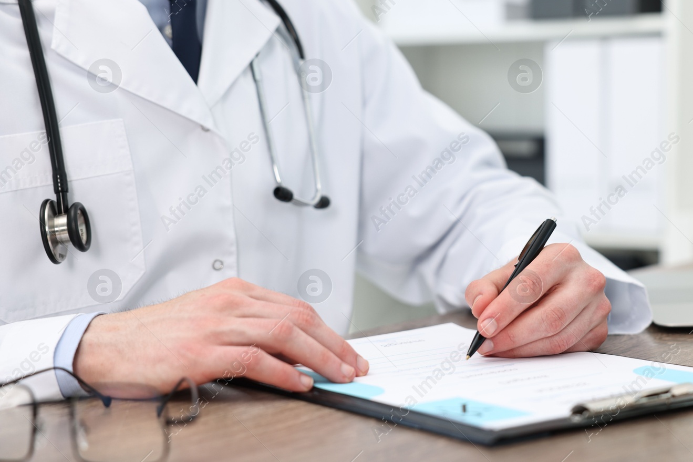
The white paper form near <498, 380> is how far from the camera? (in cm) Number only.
79.0

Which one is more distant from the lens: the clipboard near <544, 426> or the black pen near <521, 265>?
black pen

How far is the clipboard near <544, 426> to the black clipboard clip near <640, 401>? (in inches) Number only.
2.7

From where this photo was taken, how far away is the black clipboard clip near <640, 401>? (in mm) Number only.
730

